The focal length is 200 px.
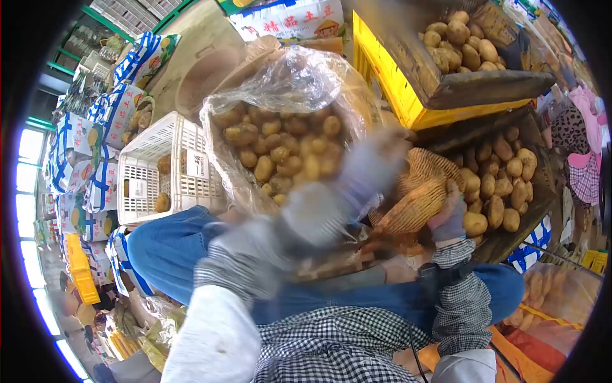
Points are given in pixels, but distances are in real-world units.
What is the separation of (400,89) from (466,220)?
0.46m

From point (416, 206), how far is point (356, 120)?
0.23 metres

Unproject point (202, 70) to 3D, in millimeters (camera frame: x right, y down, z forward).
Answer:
(-615, -644, 764)

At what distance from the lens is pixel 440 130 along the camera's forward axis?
0.53 meters

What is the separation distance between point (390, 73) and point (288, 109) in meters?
0.31

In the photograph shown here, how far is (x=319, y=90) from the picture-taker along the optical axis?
0.51m

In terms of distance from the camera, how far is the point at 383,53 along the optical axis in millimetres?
418

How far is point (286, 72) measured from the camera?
0.52 m

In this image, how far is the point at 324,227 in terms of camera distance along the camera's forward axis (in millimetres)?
228

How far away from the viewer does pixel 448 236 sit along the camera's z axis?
27.8cm

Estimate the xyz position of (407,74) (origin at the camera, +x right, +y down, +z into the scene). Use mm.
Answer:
(185, -239, 318)

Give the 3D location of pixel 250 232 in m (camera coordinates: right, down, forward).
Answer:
(-0.083, 0.051, 0.229)

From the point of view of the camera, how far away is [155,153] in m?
0.73

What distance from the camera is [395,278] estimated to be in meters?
0.48

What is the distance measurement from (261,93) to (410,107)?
41.5 centimetres

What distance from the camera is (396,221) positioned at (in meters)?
0.36
